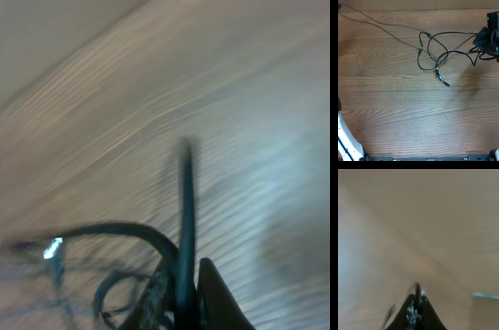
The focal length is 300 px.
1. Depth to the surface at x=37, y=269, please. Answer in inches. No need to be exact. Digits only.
15
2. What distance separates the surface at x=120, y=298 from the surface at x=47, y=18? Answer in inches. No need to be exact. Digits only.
13
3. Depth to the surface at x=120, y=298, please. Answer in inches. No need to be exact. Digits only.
13
